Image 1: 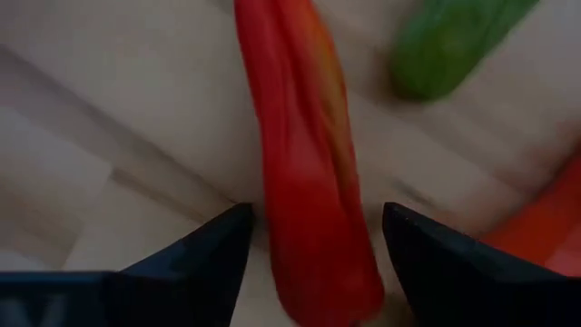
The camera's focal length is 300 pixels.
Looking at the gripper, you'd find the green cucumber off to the right in this shot.
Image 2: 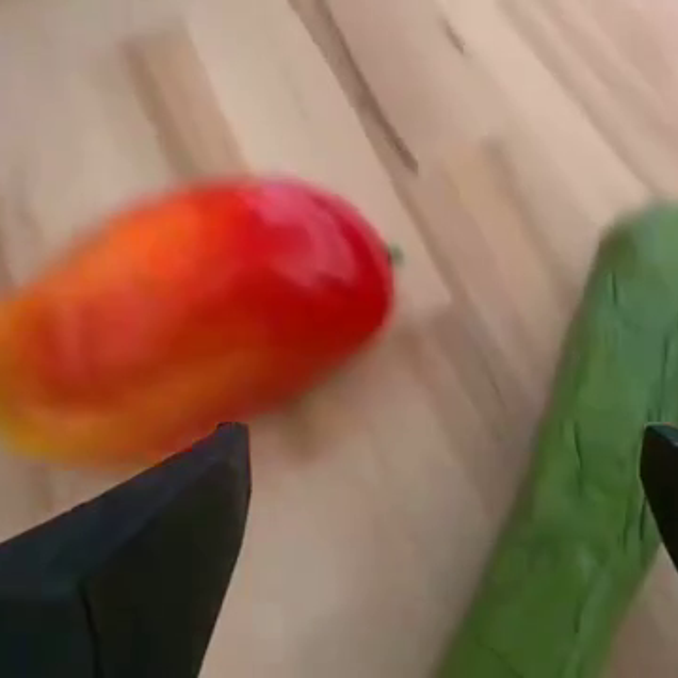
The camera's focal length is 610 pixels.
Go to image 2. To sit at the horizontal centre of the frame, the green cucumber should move left.
